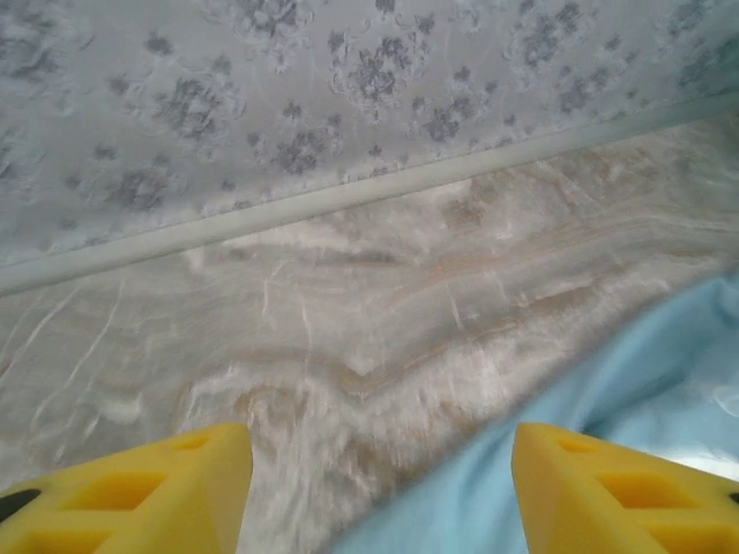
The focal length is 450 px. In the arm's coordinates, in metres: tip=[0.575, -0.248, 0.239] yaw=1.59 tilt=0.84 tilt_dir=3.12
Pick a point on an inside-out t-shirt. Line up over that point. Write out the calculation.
Inside-out t-shirt: pixel (613, 392)
Going straight down, the gripper lands at: (365, 459)
Error right in the picture ≈ 0.167 m
Error up in the picture ≈ 0.042 m
Picture right, in the arm's axes = (cos(yaw), sin(yaw)) = (cos(1.59), sin(1.59)) = (-0.019, 1.000)
Picture up, in the arm's axes = (-sin(yaw), cos(yaw)) = (-1.000, -0.019)
Move = error right × picture right + error up × picture up = 0.167 × (-0.019, 1.000) + 0.042 × (-1.000, -0.019) = (-0.045, 0.166) m
New position = tip + move = (0.575, -0.248) + (-0.045, 0.166) = (0.530, -0.082) m
Length of the move = √((-0.045)² + 0.166²) = 0.172 m
Lined up already (within 0.02 m)? 0.172 ≥ 0.02, so no
